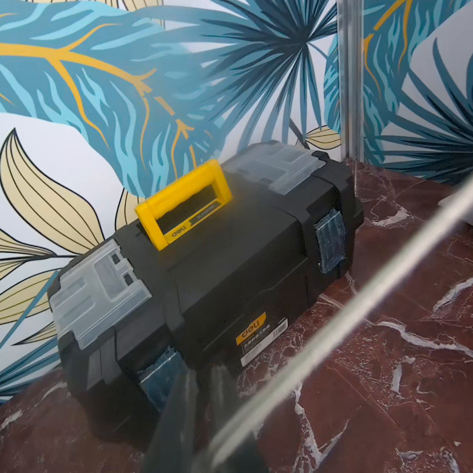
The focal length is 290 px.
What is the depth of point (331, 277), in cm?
44.2
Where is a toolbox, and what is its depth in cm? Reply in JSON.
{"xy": [200, 280], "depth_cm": 30.4}
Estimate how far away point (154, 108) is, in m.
0.455
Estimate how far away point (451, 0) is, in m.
0.452
